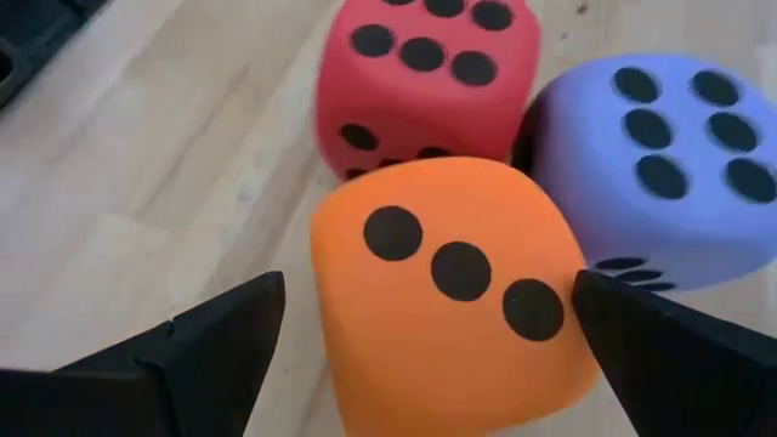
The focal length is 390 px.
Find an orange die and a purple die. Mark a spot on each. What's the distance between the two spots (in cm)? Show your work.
Orange die: pixel (449, 259), depth ≈ 10.7 cm
Purple die: pixel (646, 146), depth ≈ 12.4 cm
Offset across the image ≈ 7.4 cm
Depth offset = 12.4 - 10.7 = 1.7 cm
Distance = sqrt(offset across the image^2 + depth offset^2) = sqrt(7.4^2 + 1.7^2) = 7.6 cm
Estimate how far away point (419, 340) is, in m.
0.10
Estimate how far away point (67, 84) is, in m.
0.23
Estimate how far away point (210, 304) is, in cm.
8.3
